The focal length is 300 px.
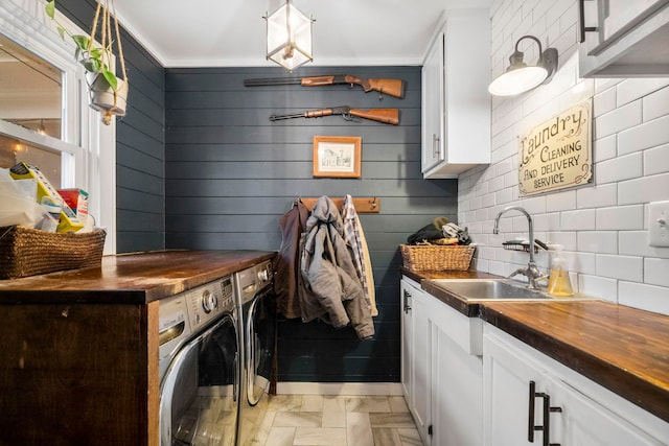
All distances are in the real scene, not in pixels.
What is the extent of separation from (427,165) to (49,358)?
6.45 feet

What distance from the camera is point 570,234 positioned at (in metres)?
1.13

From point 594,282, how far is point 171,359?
4.38 feet

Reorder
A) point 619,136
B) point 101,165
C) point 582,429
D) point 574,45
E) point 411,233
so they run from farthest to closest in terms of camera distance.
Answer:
point 411,233, point 101,165, point 574,45, point 619,136, point 582,429

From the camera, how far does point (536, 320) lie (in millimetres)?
758

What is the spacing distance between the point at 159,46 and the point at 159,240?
132 centimetres

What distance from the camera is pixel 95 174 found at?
158 centimetres

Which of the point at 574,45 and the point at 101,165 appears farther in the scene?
the point at 101,165

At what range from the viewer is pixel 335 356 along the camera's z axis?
2.13 m

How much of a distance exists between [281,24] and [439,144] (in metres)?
1.06

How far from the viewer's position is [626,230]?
0.91 m

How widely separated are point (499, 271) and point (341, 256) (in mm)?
860

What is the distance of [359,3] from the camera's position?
5.38ft

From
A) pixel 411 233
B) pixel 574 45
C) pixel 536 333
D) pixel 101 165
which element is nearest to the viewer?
pixel 536 333

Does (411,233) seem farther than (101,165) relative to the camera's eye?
Yes

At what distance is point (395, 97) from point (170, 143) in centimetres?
166

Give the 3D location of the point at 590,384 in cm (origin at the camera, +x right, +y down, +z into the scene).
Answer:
(47, 30, 55)

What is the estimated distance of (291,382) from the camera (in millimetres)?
2109

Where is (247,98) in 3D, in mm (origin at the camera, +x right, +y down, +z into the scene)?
(-632, -901, 2180)

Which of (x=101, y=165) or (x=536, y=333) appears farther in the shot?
(x=101, y=165)

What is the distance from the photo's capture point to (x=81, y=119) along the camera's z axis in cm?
152

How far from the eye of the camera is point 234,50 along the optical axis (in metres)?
2.08

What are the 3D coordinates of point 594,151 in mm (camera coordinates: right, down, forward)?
(892, -244, 1033)
